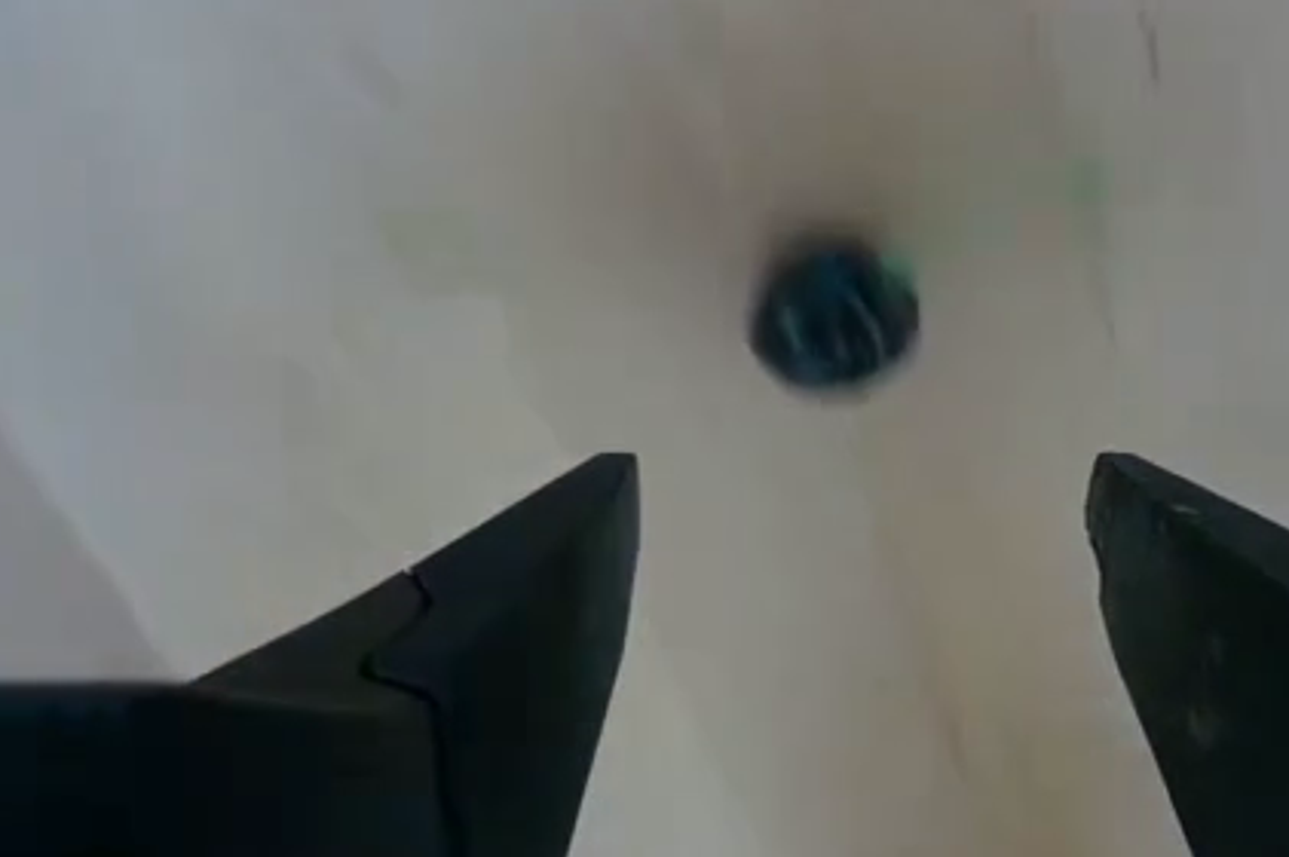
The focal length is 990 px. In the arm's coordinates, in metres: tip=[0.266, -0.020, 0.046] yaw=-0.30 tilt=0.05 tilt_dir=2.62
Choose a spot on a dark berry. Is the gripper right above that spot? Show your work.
Dark berry: at (834, 319)
Spot straight below the gripper: (860, 334)
Error right in the image: about -0.005 m
Error up in the image: about 0.002 m
Image right, in the arm's axes = (cos(yaw), sin(yaw)) = (cos(-0.30), sin(-0.30)) = (0.955, -0.296)
Image up, in the arm's axes = (-sin(yaw), cos(yaw)) = (0.296, 0.955)
Move = error right * image right + error up * image up = -0.005 * (0.955, -0.296) + 0.002 * (0.296, 0.955) = (-0.004, 0.003) m
Target = tip + move = (0.266, -0.020) + (-0.004, 0.003) = (0.262, -0.017) m
Distance to move = sqrt((-0.004)^2 + 0.003^2) = 0.005 m
Lined up (within 0.02 m)? 0.005 < 0.02, so yes
